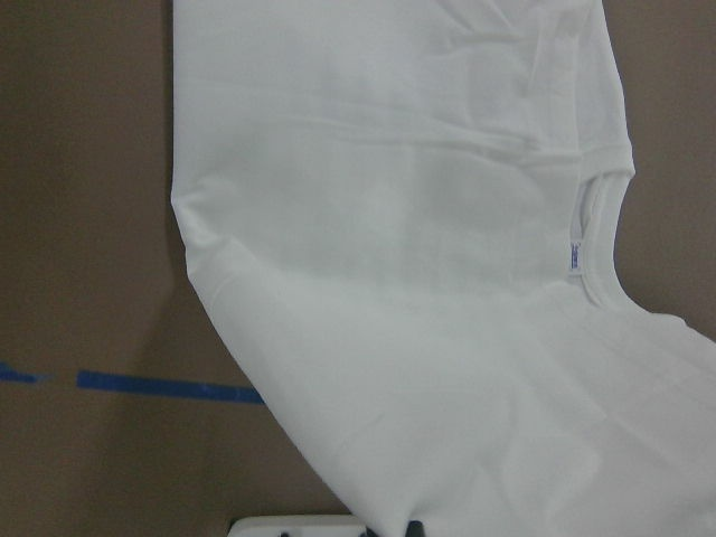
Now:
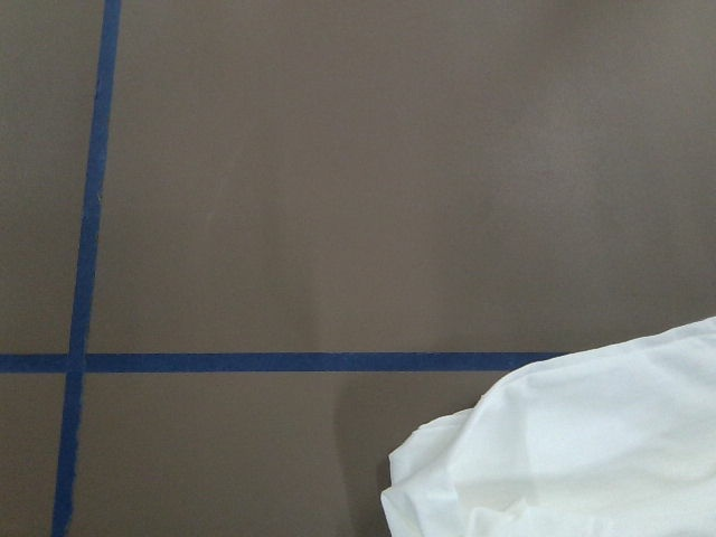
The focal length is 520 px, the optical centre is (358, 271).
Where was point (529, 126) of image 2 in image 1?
out of view
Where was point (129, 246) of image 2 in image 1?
out of view
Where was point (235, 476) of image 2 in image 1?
out of view
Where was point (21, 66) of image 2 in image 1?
out of view
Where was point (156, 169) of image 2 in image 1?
out of view
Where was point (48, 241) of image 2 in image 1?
out of view
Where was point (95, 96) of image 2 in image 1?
out of view
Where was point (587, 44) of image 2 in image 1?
out of view
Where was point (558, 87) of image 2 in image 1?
out of view
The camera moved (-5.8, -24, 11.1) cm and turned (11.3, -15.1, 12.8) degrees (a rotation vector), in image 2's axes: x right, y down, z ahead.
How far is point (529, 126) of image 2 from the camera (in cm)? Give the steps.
Same point in image 1: out of view, so can't triangulate
Estimated depth ≈ 31.6 cm
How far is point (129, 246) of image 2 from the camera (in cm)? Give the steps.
Same point in image 1: out of view, so can't triangulate
Estimated depth ≈ 29.3 cm
